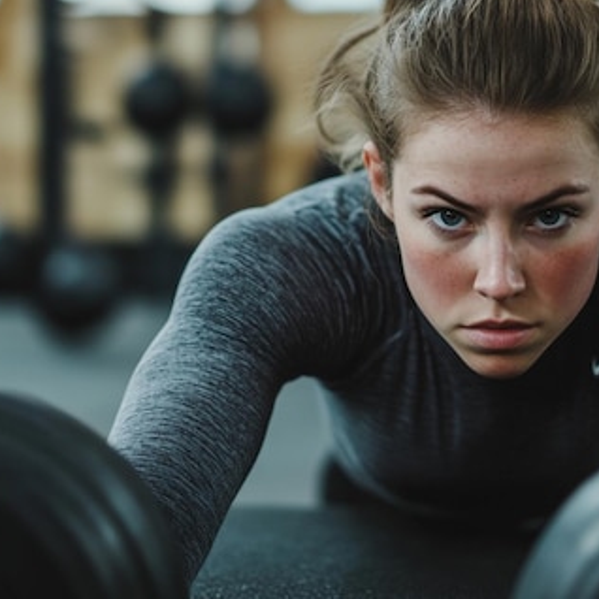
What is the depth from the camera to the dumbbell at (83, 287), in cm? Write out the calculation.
Edges: (76, 244), (76, 344)
Real size parallel to the image plane: about 27.4 cm
Size in the image = 344 - 244 = 100 px
Focal length: about 1240 px
Depth = focal length * real size / size in the image = 1240 * 27.4 / 100 = 339.8 cm
